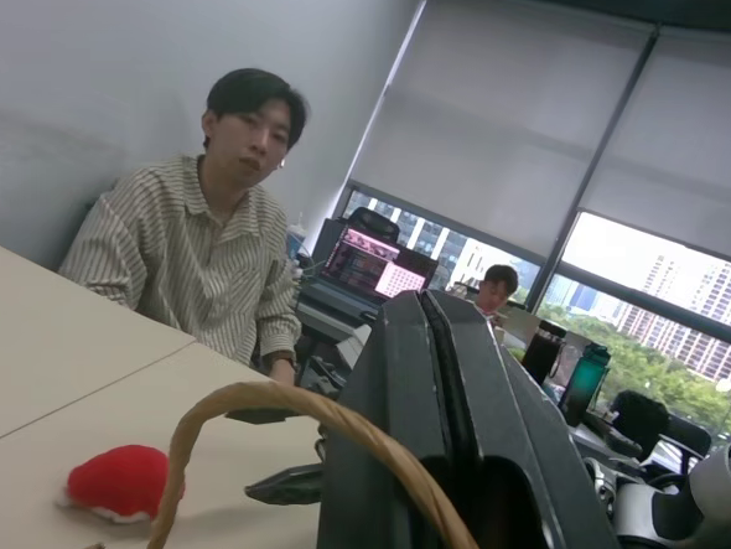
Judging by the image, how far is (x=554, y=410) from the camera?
2.66 inches

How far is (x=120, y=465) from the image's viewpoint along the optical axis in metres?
0.331

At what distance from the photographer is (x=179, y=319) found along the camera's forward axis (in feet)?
3.146

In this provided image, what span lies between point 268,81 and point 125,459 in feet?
2.559

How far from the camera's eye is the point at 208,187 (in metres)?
0.969

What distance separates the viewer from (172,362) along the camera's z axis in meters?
0.608

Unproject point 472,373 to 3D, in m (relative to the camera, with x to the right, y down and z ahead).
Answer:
(0.015, 0.014, 0.068)

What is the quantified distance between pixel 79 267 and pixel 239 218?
31.1cm

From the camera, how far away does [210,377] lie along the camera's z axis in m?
0.618

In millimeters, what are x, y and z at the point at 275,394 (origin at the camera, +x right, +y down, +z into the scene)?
(-12, 16, 66)

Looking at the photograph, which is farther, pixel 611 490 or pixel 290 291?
pixel 290 291

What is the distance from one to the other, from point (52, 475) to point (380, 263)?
1.244m

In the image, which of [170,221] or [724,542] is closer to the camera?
[724,542]

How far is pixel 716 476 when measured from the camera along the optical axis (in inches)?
12.71

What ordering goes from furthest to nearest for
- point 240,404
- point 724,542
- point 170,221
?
point 170,221
point 724,542
point 240,404

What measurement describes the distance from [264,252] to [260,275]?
0.175ft

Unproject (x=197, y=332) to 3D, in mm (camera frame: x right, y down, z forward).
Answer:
(-337, 117, 979)

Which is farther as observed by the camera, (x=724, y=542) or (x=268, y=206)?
(x=268, y=206)

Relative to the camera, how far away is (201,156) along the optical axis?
1.002 m

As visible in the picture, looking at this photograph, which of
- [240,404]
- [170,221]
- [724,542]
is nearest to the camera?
[240,404]

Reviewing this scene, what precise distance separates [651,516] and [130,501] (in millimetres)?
369

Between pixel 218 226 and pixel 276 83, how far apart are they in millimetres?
304

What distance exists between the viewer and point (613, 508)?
0.375m
